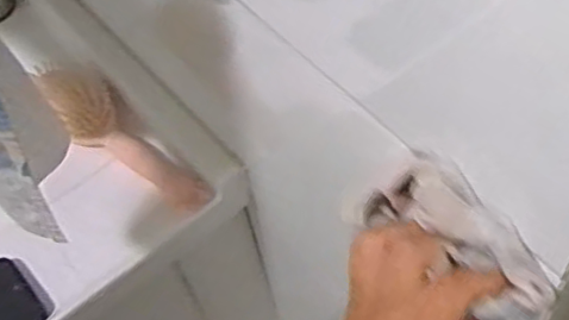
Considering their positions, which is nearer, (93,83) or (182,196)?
(182,196)

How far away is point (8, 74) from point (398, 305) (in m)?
0.297

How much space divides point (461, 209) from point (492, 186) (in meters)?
0.423

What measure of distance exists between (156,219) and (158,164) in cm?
5.8

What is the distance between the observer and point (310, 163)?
75.0cm

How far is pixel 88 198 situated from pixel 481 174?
1.251 ft

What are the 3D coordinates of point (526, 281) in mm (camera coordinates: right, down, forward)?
(116, 59, 339)

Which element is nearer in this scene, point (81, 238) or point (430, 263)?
point (430, 263)

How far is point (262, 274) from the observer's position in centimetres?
84.1

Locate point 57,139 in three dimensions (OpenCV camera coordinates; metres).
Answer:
(-0.159, -0.015, 0.552)

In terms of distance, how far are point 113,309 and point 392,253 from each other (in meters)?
0.370

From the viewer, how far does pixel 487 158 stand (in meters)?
0.739

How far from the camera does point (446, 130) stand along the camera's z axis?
2.460 feet

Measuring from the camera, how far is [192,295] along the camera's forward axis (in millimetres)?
804

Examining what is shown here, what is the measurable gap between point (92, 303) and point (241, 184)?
15.6cm

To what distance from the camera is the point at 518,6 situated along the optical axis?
694 millimetres

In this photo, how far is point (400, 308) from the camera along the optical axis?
354mm

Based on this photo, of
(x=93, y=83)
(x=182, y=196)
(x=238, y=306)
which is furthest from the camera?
(x=238, y=306)

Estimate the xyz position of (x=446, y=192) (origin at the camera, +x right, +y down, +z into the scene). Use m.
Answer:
(0.078, 0.016, 0.341)

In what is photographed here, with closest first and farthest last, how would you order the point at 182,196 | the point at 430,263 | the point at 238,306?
the point at 430,263 < the point at 182,196 < the point at 238,306

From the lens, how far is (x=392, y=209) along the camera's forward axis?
40.2 centimetres

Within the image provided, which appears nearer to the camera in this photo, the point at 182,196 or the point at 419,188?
the point at 419,188

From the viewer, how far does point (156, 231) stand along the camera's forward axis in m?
0.657
